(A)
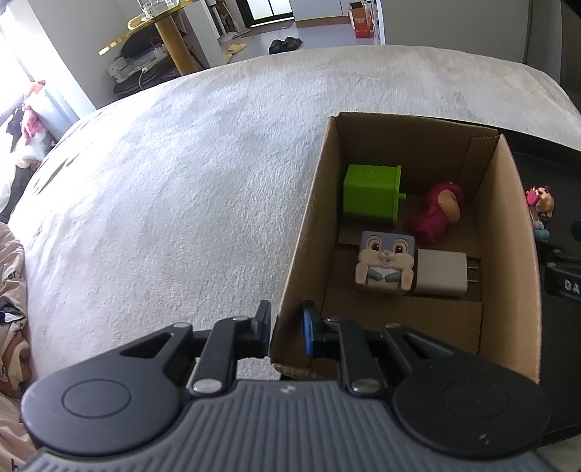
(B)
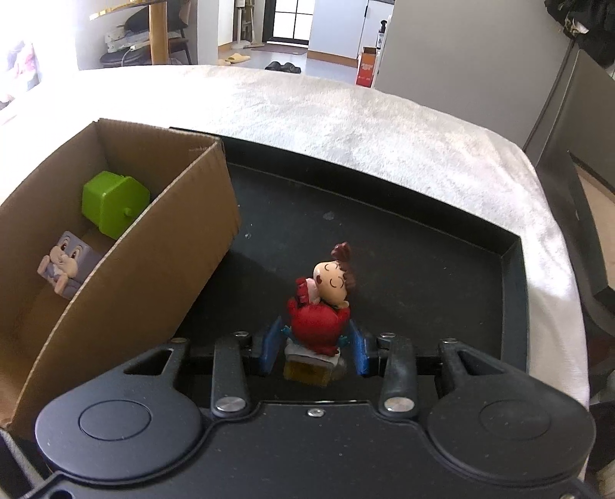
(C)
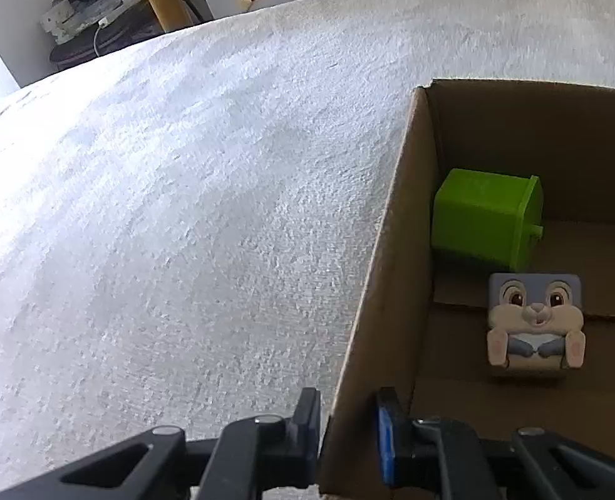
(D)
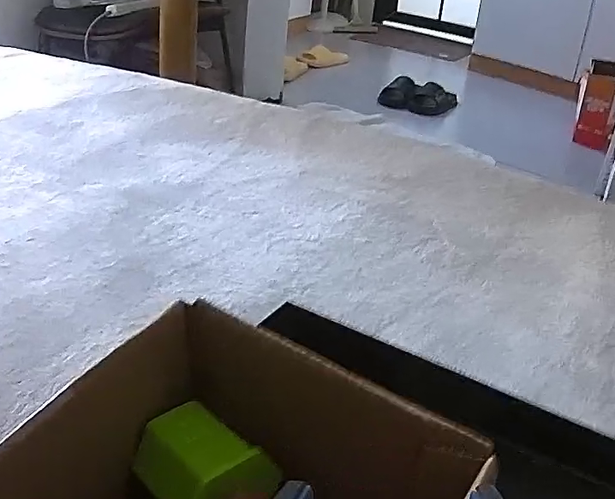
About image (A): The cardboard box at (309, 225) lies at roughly 6 inches from the camera.
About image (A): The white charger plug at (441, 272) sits 7 inches from the camera.
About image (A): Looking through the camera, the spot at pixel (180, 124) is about 18 inches away.
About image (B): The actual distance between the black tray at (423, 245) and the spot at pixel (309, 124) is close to 10 inches.
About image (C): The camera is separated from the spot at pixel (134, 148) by 19 inches.
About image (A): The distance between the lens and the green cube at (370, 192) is 8 inches.
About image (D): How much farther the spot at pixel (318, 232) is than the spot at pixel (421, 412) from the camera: 12 inches.
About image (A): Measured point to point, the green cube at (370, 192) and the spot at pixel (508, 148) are 5 inches apart.
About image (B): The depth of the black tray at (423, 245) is 9 inches.
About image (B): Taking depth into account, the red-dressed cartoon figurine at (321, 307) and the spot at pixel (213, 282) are 4 inches apart.
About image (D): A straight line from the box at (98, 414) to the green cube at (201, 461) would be 2 inches long.
